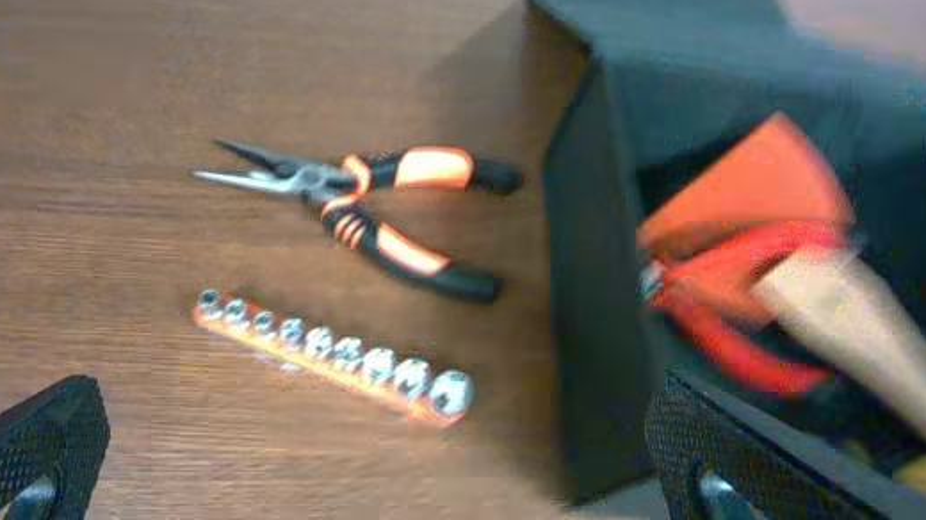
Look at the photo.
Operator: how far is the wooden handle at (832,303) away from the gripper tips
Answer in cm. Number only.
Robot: 25.8
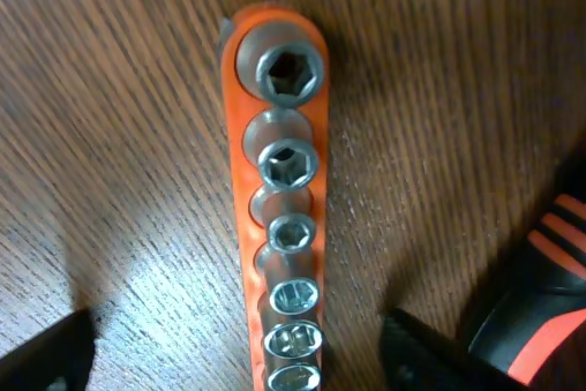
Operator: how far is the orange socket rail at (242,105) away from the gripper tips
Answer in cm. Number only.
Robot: 6.1
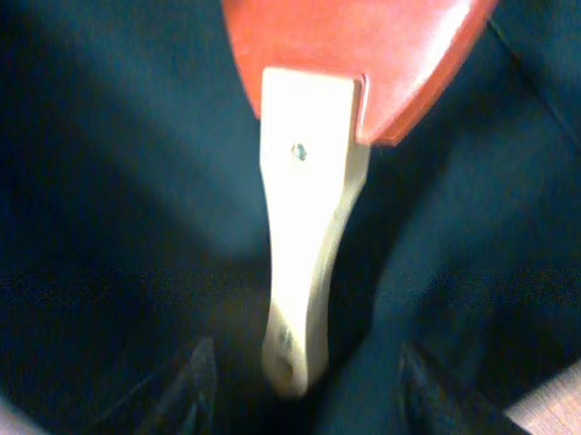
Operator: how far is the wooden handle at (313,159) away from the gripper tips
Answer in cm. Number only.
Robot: 5.8
